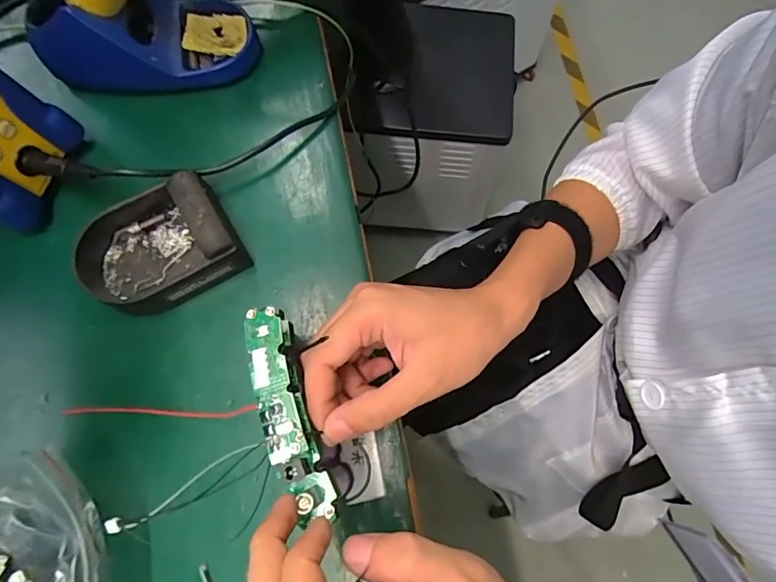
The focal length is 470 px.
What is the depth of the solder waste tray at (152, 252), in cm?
33.7
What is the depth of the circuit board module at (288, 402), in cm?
24.5
